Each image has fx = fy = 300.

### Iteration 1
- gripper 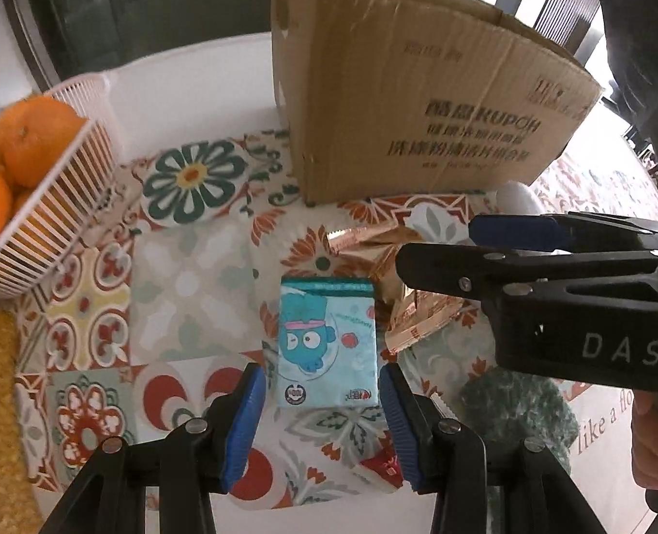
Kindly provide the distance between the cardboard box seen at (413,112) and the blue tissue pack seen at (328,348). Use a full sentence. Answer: distance from the cardboard box seen at (413,112) to the blue tissue pack seen at (328,348) is roughly 0.139m
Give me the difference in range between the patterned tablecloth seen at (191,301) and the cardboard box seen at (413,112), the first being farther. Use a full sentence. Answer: Measured from the camera, the patterned tablecloth seen at (191,301) sits behind the cardboard box seen at (413,112) by 0.032m.
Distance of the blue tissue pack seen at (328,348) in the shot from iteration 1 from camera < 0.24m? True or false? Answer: true
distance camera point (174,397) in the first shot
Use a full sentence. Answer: The camera's distance to point (174,397) in the first shot comes out to 0.153m.

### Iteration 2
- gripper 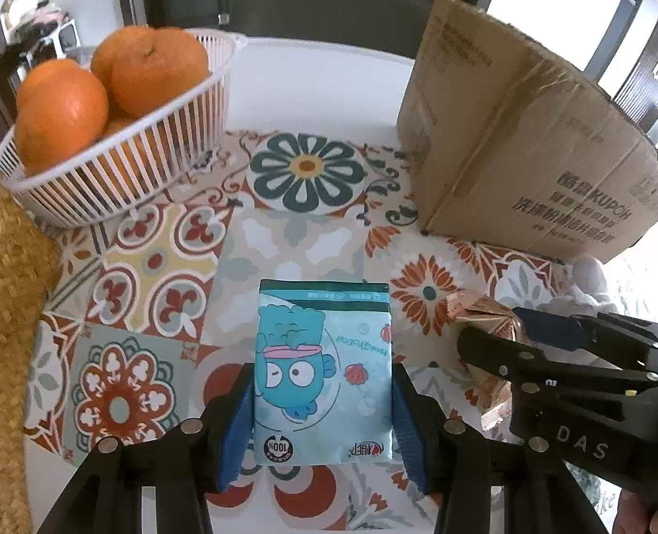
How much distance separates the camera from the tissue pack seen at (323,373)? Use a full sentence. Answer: Measured from the camera, the tissue pack seen at (323,373) is 0.101m away.
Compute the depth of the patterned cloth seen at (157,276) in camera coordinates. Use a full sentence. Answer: The depth at the patterned cloth seen at (157,276) is 0.173m.
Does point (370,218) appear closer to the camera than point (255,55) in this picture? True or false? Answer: true
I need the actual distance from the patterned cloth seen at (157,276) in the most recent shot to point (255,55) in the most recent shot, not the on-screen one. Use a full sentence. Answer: The distance separating the patterned cloth seen at (157,276) in the most recent shot and point (255,55) in the most recent shot is roughly 0.364m.
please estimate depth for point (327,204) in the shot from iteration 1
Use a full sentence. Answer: The depth of point (327,204) in the shot from iteration 1 is 0.222m.
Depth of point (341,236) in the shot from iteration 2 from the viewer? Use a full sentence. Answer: Point (341,236) in the shot from iteration 2 has a depth from the camera of 0.203m.
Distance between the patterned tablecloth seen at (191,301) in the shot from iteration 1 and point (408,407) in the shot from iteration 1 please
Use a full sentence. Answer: As the crow flies, the patterned tablecloth seen at (191,301) in the shot from iteration 1 to point (408,407) in the shot from iteration 1 is 0.154m.
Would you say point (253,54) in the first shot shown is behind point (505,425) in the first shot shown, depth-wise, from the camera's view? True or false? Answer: true
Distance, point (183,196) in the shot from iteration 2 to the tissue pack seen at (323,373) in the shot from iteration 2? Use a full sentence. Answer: The Euclidean distance from point (183,196) in the shot from iteration 2 to the tissue pack seen at (323,373) in the shot from iteration 2 measures 0.179m.
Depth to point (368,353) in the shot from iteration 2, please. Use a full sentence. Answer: The camera sees point (368,353) in the shot from iteration 2 at a depth of 0.105m.
